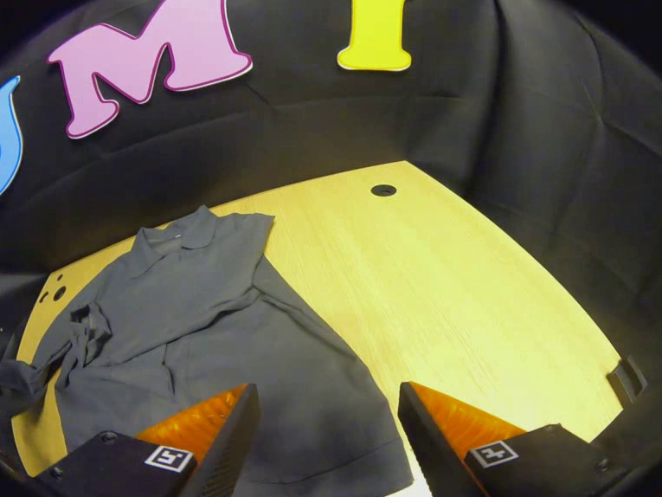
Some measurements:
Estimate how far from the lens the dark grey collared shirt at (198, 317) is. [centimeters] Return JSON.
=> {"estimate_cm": 33.9}
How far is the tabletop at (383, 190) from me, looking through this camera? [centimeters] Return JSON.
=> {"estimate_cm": 60.1}
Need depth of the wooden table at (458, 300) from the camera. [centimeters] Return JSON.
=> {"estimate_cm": 33.7}
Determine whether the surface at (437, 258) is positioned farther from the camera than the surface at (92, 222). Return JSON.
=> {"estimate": false}
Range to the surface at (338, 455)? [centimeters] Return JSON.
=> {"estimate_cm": 19.3}
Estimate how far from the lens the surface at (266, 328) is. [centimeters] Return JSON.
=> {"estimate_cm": 33.1}
